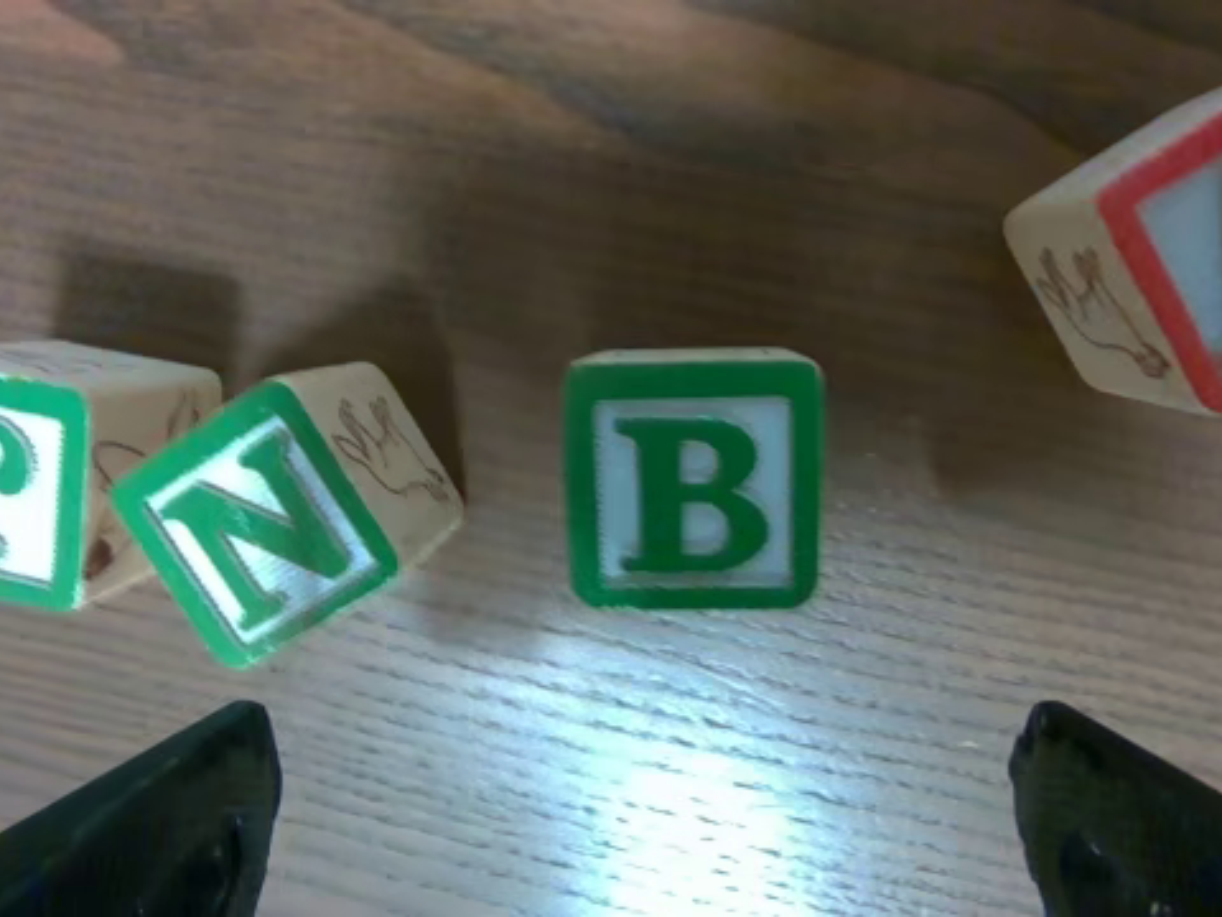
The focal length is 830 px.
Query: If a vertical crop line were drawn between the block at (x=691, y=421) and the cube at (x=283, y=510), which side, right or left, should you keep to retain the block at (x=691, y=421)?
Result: right
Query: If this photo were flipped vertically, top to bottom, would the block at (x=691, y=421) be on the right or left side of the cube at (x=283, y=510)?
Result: right
